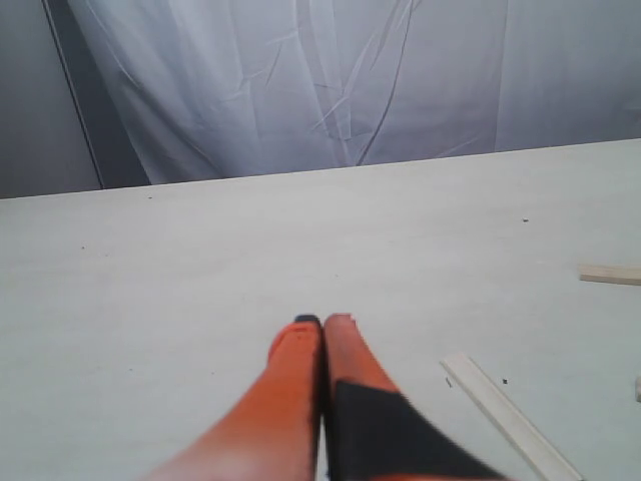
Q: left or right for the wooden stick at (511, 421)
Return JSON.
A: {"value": "right"}
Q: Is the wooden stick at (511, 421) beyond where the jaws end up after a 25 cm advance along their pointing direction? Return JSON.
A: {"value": false}
